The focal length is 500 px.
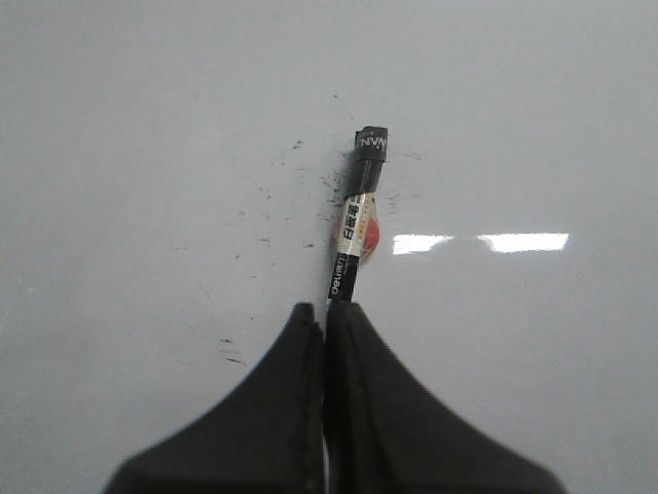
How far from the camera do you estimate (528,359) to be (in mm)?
316

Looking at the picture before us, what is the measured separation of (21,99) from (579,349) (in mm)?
415

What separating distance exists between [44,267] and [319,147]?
8.16 inches

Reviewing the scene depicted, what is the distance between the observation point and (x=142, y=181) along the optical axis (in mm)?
350

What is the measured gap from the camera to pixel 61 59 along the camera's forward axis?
0.365 meters

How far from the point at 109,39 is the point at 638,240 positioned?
1.247 feet

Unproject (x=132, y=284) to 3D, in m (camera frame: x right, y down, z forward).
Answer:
(-0.134, 0.041, 0.345)

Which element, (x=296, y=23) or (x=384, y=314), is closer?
(x=384, y=314)

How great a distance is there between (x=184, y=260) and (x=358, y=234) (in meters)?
0.124

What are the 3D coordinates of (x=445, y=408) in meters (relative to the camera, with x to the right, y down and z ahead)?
(0.018, 0.028, 0.077)

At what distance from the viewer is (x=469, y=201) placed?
1.081ft

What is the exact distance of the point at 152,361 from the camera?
1.110 ft

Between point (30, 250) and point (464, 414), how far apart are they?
12.27 inches

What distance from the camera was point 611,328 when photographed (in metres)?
0.314

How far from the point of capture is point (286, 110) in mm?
345

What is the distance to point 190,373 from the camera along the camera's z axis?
0.335 m

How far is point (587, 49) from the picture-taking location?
1.092 feet

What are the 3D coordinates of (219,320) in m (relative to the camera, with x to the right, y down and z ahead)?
(-0.074, 0.064, 0.337)

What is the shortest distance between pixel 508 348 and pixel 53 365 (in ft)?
0.986

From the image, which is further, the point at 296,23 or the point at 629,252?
the point at 296,23

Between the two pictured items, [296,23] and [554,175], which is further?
[296,23]
